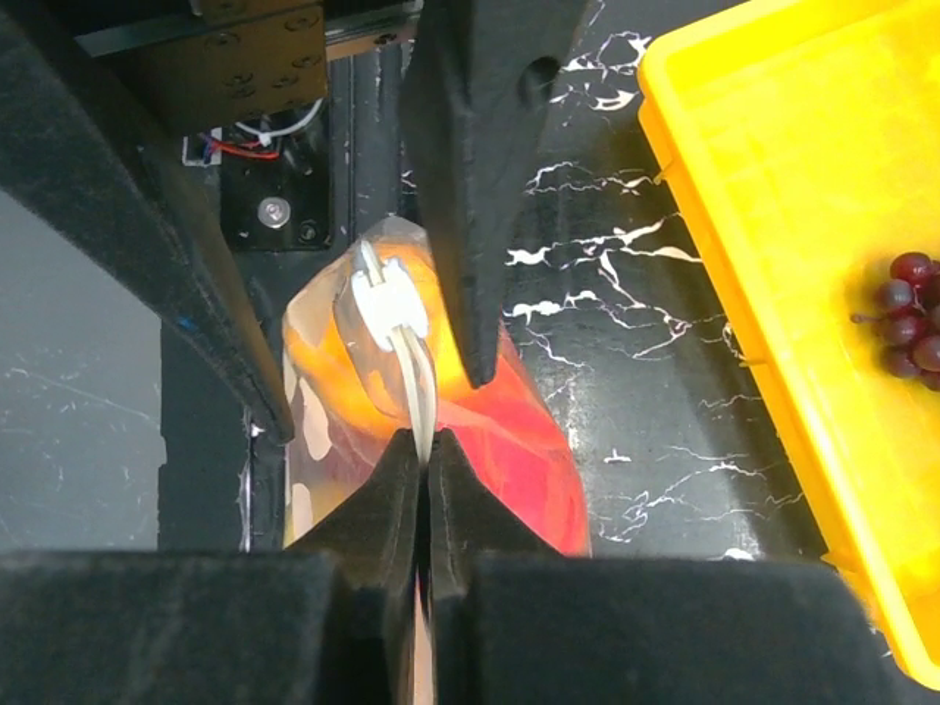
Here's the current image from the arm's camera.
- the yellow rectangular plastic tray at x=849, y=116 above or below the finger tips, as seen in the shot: above
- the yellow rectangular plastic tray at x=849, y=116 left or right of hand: right
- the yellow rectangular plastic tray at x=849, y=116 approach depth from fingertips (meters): 0.291
